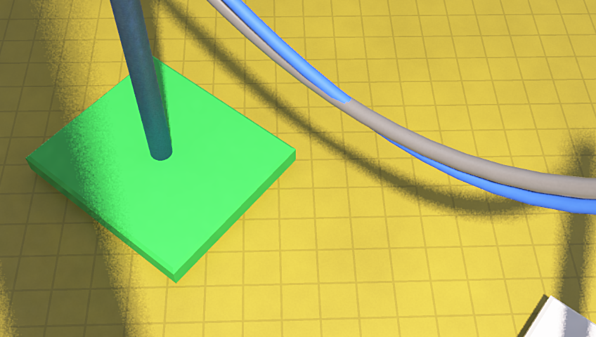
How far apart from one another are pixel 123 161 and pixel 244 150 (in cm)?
6.7

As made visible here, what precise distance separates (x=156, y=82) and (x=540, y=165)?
0.226 meters

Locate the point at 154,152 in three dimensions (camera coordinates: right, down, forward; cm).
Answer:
(-7.8, -0.9, 38.7)

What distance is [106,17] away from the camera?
0.475 m

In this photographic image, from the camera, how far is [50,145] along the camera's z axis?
0.397 m

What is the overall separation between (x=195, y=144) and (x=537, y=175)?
230 millimetres

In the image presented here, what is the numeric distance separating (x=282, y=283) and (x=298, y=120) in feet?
0.355

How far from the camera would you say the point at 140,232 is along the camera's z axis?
1.205 ft

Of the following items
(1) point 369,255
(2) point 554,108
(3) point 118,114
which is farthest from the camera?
(2) point 554,108

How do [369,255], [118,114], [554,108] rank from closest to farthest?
[369,255], [118,114], [554,108]

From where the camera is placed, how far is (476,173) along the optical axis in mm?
223

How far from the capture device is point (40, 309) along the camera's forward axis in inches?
14.11

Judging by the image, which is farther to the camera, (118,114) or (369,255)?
(118,114)

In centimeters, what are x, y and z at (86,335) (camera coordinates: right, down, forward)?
(-10.5, 8.3, 35.1)

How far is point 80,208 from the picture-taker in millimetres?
392

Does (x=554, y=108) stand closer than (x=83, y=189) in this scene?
No

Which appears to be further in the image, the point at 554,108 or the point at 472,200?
the point at 554,108

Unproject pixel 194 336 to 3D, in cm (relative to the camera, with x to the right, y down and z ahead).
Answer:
(-5.2, 8.4, 35.2)

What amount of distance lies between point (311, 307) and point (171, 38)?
0.208 meters

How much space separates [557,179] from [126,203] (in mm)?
240

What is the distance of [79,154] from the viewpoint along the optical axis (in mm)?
394

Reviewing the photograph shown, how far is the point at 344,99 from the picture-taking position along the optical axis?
0.806ft

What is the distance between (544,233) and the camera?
389 millimetres
